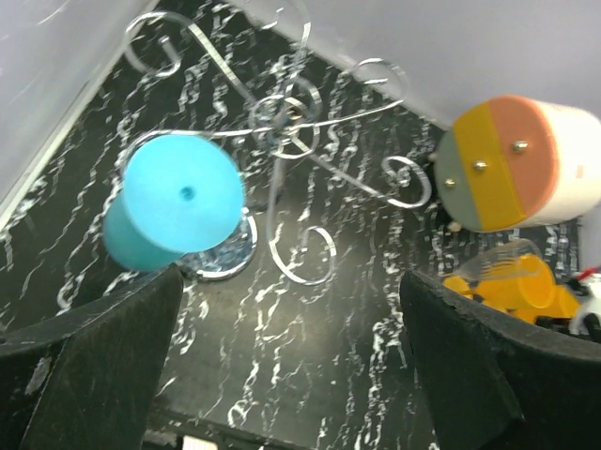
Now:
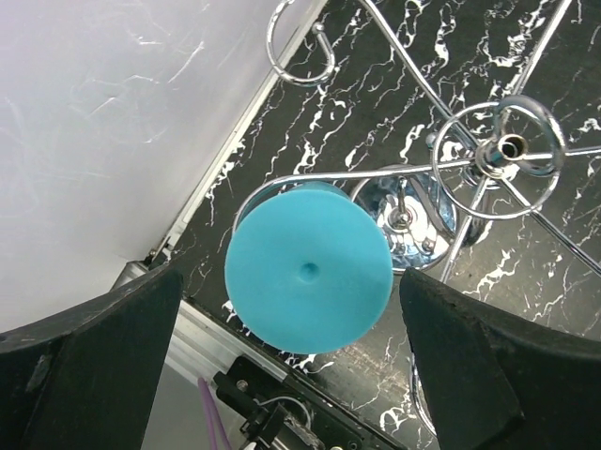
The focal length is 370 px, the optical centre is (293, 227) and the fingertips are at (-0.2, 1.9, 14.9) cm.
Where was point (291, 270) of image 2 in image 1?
[172, 193]
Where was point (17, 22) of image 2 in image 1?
out of view
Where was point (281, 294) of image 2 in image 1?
[165, 212]
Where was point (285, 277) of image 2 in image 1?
[170, 199]
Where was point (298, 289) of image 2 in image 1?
[181, 206]
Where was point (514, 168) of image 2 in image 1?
[296, 127]
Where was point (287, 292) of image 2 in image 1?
[170, 210]
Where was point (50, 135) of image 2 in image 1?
out of view
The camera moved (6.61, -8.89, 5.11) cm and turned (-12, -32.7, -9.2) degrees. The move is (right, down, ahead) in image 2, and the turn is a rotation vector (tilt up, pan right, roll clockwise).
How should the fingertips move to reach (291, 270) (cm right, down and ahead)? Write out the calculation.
In image 1: (172, 193)
Lens distortion: small
Without the rotation = (172, 193) rotated by (12, 32.7, 9.2) degrees = (403, 109)
Parallax in y = 109 - 270 = -161 px
Pixels from centre = 109 - 227 = -118 px
Depth = (focal length * move down - pixels from centre * move ahead) / parallax = (370 * (-8.89) - (-118) * 5.11) / (-161) = (-3289.3 - (-602.98)) / (-161) = -2686.32 / (-161) = 16.7 cm
Right of the camera = (x - centre x) * depth / focal length = (291 - 293) * 16.7 / 370 = -0.1 cm
Down from the camera = (y - centre y) * depth / focal length = (270 - 227) * 16.7 / 370 = 1.9 cm
Offset = (right, down, depth) - fingertips = (-0.1, 1.9, 16.7) - (-0.2, 1.9, 14.9) = (0.1, 0.0, 1.8) cm
Would closing now pinch that exact spot? maybe
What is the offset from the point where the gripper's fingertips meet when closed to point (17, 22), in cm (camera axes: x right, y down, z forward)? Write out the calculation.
In image 1: out of view, so can't triangulate
Estimated depth ≈ 23.1 cm
Right of the camera ≈ -17.5 cm
Down from the camera ≈ -13.0 cm
Offset = (right, down, depth) - fingertips = (-17.5, -13.0, 23.1) - (-0.2, 1.9, 14.9) = (-17.3, -14.9, 8.2) cm
Would closing now pinch that exact spot? no
